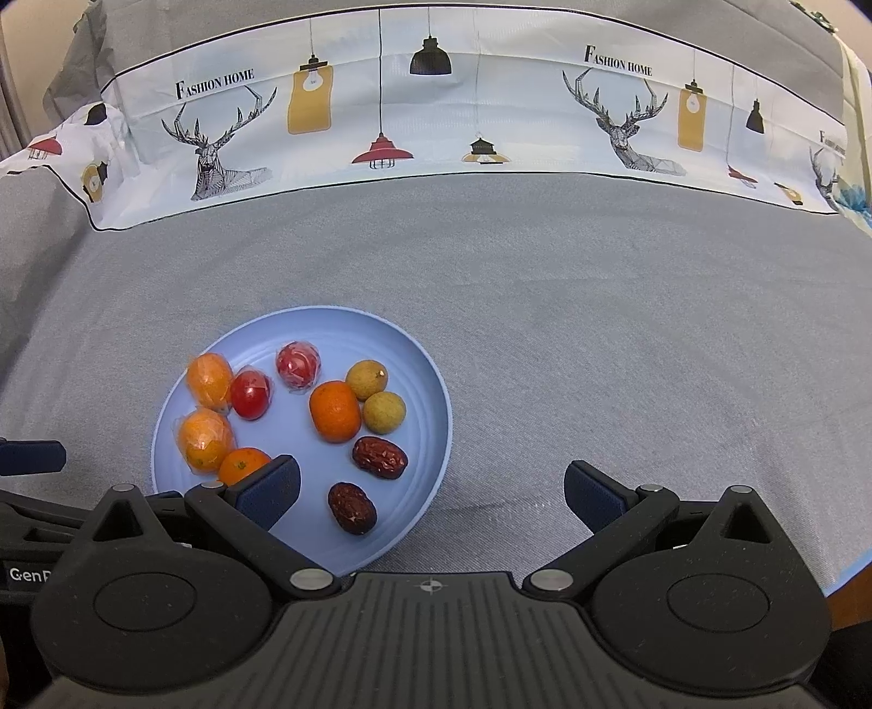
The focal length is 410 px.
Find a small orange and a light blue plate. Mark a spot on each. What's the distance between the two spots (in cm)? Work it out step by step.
Small orange: pixel (334, 407), depth ≈ 23.6 cm
Light blue plate: pixel (346, 336), depth ≈ 29.5 cm
Offset across the image ≈ 4.7 cm
Depth offset = 29.5 - 23.6 = 5.9 cm
Total distance = √(offset across the image² + depth offset²) = √(4.7² + 5.9²) = 7.5 cm
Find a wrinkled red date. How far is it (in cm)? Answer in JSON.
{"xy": [349, 503], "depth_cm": 21.1}
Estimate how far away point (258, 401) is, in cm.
25.4
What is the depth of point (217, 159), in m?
0.48
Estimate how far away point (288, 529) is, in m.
0.22
